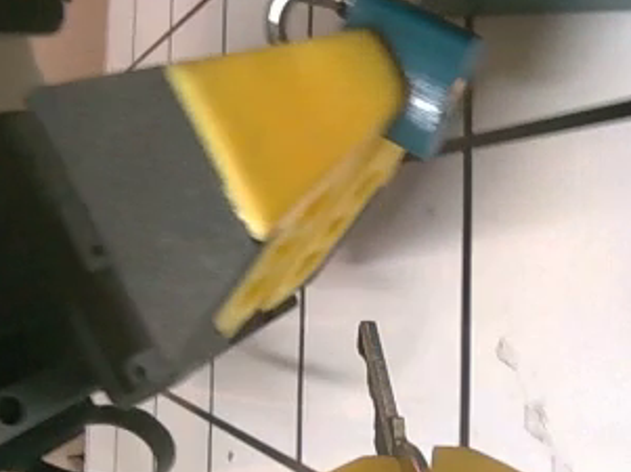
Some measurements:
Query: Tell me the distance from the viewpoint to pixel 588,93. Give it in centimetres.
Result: 16 cm.
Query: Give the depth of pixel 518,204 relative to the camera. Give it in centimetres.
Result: 18 cm.
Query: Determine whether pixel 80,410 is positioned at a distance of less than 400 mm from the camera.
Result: Yes.
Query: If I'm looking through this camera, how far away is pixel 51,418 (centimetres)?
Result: 17 cm.
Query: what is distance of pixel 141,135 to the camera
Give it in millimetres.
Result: 152 mm.
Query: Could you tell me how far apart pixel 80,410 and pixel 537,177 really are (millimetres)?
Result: 108 mm.
